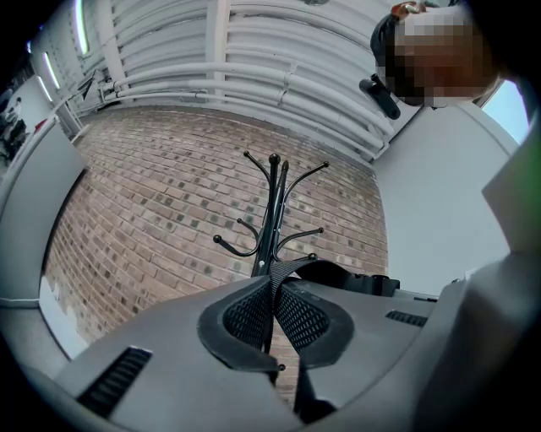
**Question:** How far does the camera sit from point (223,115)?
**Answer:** ~97.9 centimetres

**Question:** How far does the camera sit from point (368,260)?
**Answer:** ~69.3 centimetres

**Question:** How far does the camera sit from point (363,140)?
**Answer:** ~92.2 centimetres

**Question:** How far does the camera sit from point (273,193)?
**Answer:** ~25.5 centimetres

